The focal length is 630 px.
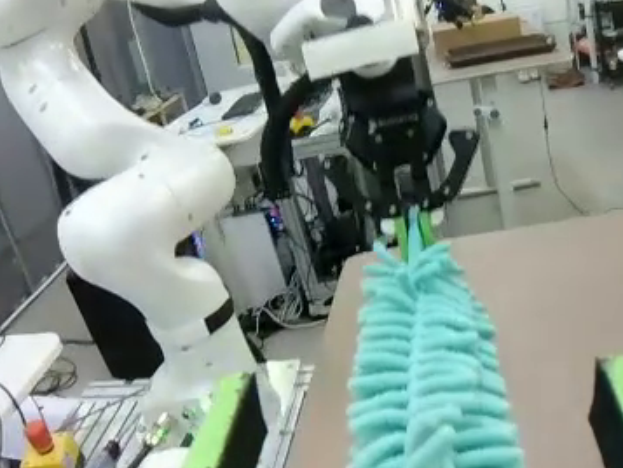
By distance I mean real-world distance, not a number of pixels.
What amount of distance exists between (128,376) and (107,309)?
0.29m

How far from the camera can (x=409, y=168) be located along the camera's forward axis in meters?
0.49

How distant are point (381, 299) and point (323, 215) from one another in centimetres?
218.5

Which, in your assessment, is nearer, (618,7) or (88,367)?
(88,367)

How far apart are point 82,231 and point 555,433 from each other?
0.53m

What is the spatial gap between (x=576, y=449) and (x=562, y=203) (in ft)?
8.79

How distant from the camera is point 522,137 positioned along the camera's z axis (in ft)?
12.94

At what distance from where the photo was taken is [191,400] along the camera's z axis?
2.688 feet

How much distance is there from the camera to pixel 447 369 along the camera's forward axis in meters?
0.26

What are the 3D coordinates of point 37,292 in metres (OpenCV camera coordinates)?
(-1.666, 0.363, 3.562)

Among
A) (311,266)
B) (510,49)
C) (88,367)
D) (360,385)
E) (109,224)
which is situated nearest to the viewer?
(360,385)

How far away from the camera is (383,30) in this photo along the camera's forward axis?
0.39m

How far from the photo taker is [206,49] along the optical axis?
5.72 m

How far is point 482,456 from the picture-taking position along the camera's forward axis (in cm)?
21.6

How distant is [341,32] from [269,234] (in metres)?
2.10

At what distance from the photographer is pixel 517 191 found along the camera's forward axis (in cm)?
324.3

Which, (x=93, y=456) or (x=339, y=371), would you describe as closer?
(x=339, y=371)

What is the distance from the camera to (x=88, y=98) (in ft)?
2.44

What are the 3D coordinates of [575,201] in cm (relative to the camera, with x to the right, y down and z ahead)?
(130.9, -15.4, 294.2)

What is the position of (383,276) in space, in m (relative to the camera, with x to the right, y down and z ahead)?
(0.041, 0.025, 0.364)

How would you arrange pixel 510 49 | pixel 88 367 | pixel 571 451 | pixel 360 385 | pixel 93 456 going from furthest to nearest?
pixel 88 367, pixel 510 49, pixel 93 456, pixel 571 451, pixel 360 385

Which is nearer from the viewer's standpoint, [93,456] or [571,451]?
[571,451]

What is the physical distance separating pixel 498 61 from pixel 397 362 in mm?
1925
